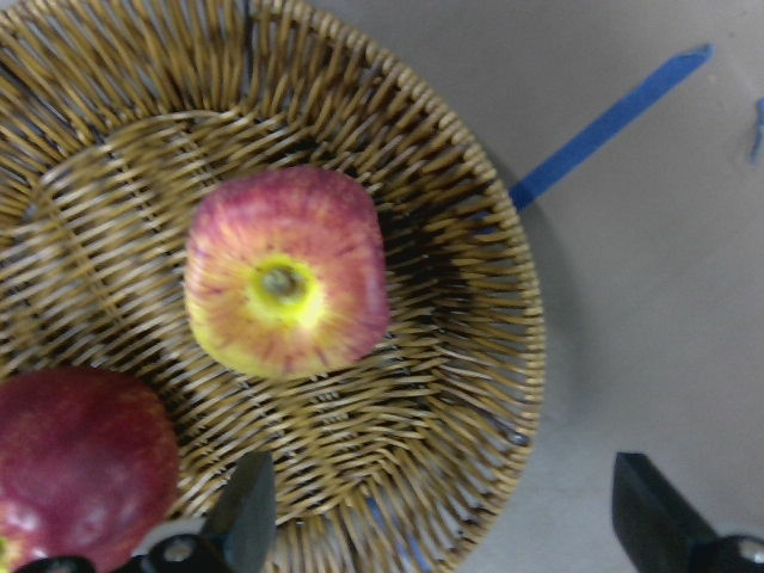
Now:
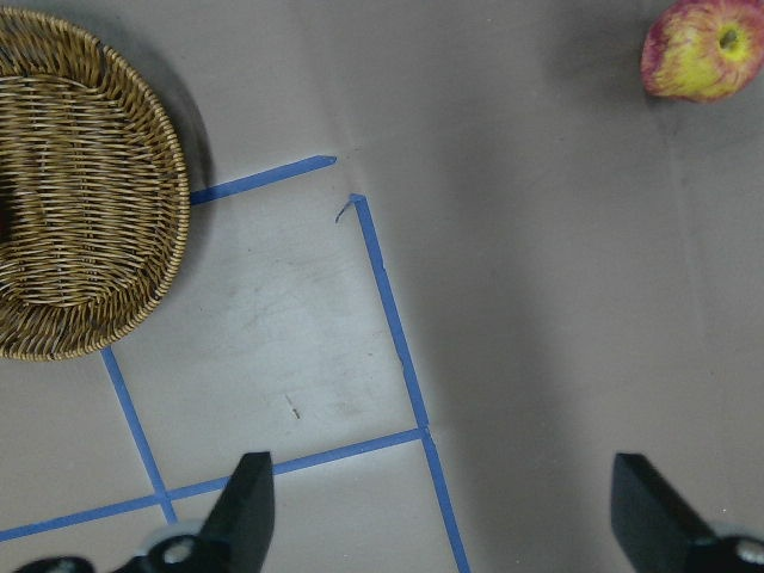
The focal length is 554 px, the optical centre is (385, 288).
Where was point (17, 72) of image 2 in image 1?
[88, 143]
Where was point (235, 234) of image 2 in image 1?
[570, 264]
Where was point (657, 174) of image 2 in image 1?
out of view
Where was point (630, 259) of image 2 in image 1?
out of view
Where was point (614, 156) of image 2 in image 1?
out of view
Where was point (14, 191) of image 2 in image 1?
[165, 356]
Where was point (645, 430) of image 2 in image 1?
out of view
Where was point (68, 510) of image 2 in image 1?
out of view
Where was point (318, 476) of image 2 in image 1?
out of view
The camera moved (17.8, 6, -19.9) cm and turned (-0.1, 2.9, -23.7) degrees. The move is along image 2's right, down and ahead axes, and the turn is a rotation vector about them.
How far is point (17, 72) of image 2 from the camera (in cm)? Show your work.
Same point in image 1: (88, 143)
Lens distortion: small
Without the rotation = (88, 143) rotated by (0.1, -2.9, 23.7) degrees = (138, 22)
Shift in x = 138 − 17 = 121 px
Pixels from centre = 138 − 385 = -247 px
Depth = (focal length × move right − pixels from centre × move ahead) / shift = (554 × 17.8 − (-247) × (-19.9)) / 121 = (9861.2 − 4915.3) / 121 = 4945.9 / 121 = 40.9 cm
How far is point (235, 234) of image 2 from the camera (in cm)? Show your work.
Same point in image 1: (570, 264)
Lens distortion: small
Without the rotation = (570, 264) rotated by (0.1, -2.9, 23.7) degrees = (534, 333)
Shift in x = 534 − 235 = 299 px
Pixels from centre = 534 − 385 = 149 px
Depth = (focal length × move right − pixels from centre × move ahead) / shift = (554 × 17.8 − 149 × (-19.9)) / 299 = (9861.2 − (-2965.1)) / 299 = 12826.3 / 299 = 42.9 cm
